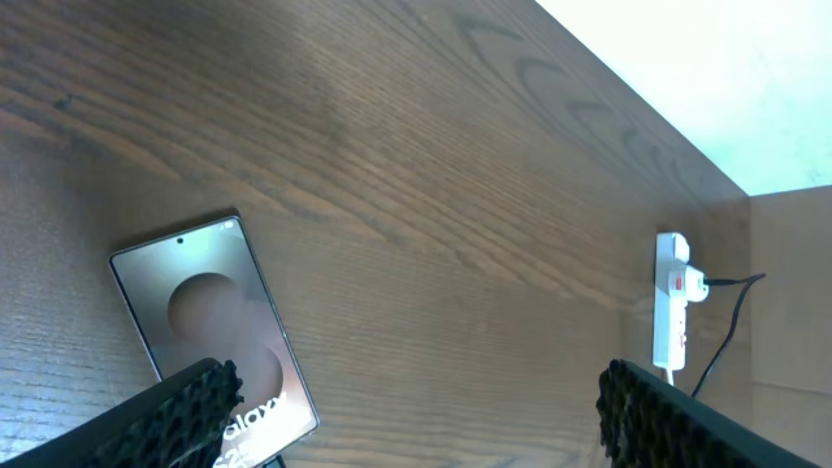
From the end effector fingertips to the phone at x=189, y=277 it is 22 centimetres.
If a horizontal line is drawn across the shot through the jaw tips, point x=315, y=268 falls above it.
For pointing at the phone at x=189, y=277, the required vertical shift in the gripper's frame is down.
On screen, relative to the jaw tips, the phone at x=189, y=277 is higher.
